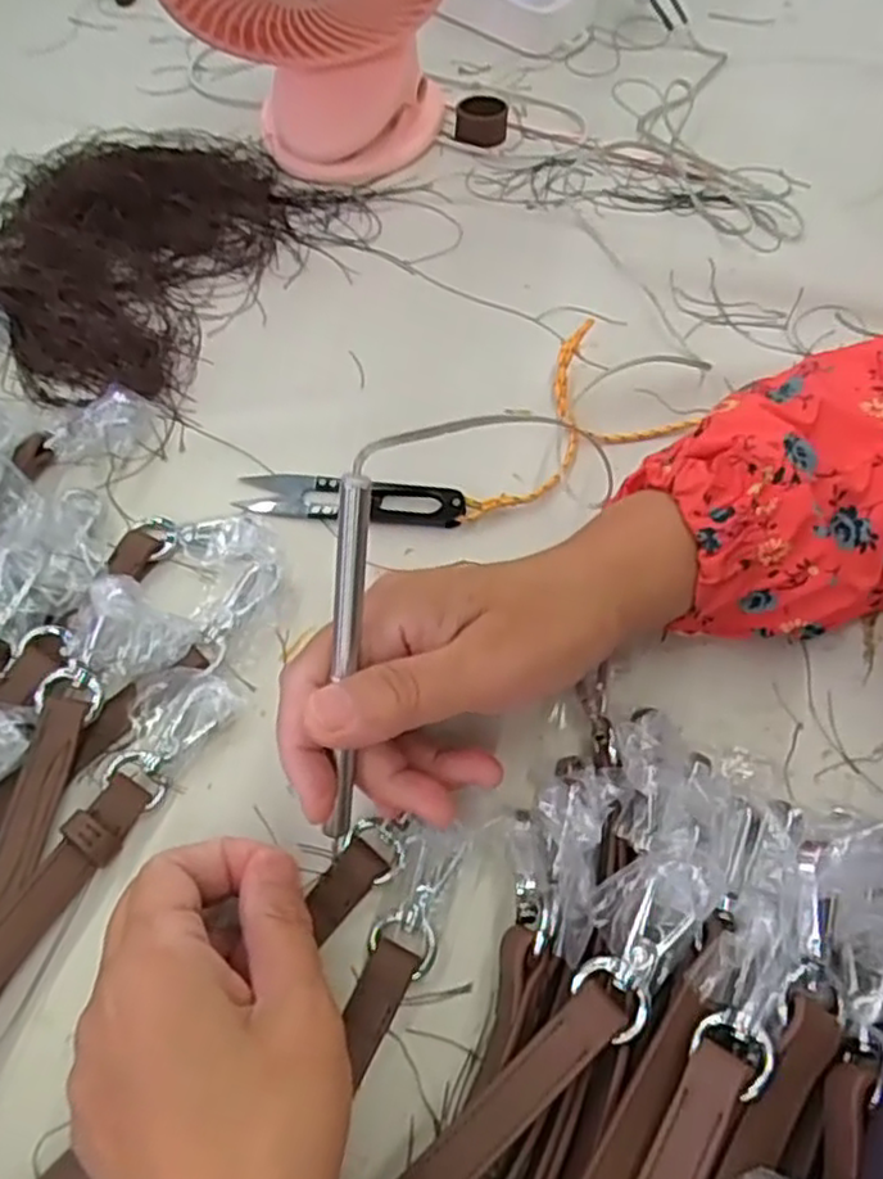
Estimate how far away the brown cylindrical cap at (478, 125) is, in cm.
50.0
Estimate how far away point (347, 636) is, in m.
0.258
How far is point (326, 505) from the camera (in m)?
0.369
